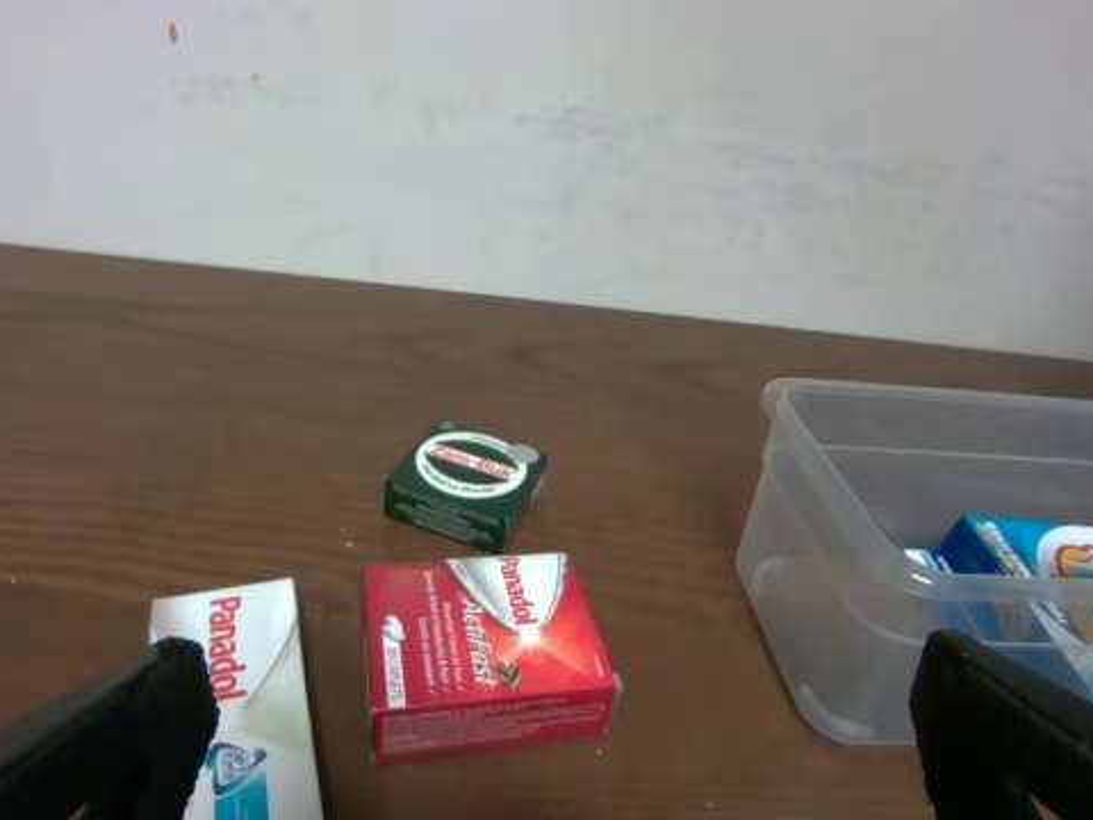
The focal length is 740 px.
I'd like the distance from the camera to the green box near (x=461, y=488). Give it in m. 0.36
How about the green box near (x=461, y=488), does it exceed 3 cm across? Yep
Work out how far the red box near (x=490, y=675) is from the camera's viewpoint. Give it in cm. 26
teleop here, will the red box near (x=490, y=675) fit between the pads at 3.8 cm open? Nope
